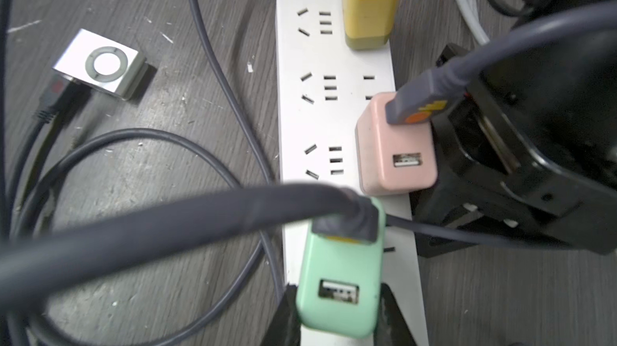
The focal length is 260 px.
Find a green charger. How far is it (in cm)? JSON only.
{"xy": [339, 275], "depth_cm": 7.7}
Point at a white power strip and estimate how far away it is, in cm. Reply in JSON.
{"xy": [302, 113], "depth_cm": 15.2}
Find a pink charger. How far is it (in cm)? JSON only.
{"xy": [395, 150], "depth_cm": 10.9}
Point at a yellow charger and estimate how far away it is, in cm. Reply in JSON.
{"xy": [369, 8], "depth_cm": 13.5}
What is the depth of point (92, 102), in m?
0.164
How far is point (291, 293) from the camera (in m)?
0.086
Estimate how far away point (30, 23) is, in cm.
16.8
